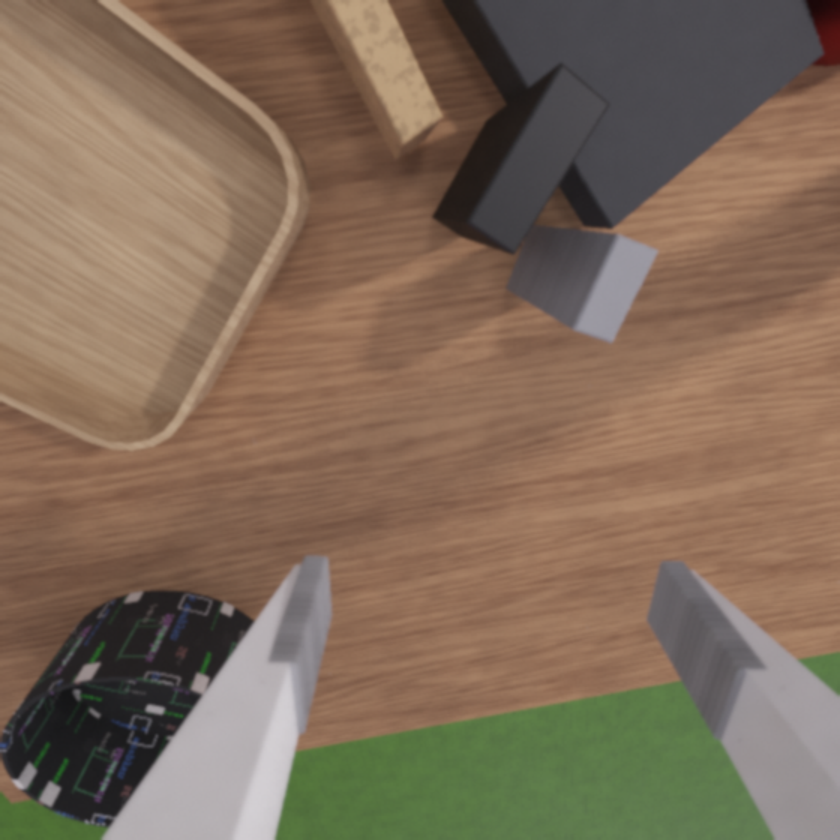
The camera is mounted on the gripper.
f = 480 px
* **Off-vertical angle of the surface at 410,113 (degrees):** 90
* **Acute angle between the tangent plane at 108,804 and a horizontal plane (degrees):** 90
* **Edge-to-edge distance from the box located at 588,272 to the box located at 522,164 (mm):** 25
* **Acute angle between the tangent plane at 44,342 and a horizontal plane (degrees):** 0
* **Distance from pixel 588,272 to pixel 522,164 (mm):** 43
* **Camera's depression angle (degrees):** 65
